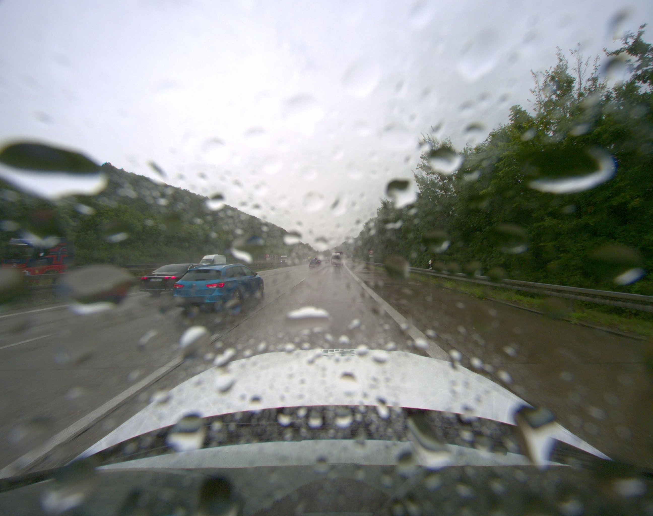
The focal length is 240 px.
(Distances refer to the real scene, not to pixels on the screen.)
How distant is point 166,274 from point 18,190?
42650 millimetres

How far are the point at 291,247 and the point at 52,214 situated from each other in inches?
1321

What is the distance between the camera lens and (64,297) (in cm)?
990

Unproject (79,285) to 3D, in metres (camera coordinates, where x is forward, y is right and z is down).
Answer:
(10.78, -11.09, 1.26)

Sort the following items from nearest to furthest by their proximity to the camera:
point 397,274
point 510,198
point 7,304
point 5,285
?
point 7,304, point 5,285, point 510,198, point 397,274

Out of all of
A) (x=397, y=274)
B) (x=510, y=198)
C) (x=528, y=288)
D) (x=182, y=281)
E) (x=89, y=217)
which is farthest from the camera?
(x=89, y=217)

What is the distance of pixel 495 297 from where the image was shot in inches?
330

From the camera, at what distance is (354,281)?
146 ft

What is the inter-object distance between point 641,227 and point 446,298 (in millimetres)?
6505

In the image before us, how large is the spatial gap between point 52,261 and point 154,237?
117 feet

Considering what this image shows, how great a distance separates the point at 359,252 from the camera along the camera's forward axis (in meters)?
44.6

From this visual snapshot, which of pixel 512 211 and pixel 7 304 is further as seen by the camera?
pixel 512 211

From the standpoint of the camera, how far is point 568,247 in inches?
389

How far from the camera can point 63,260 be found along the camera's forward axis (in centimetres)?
2093

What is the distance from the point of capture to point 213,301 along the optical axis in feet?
20.9

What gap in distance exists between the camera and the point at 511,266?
13.5m

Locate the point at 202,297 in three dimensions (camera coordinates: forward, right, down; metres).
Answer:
(5.87, -3.09, 0.98)

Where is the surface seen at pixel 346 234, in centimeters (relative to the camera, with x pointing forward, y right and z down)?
(4450, 282, -397)

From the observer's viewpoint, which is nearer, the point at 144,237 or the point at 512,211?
the point at 512,211

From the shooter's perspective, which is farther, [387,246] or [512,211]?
[387,246]

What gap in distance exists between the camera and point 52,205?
32.6 m

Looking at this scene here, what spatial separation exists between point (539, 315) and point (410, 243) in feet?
75.1

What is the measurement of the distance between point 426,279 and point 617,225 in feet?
25.3
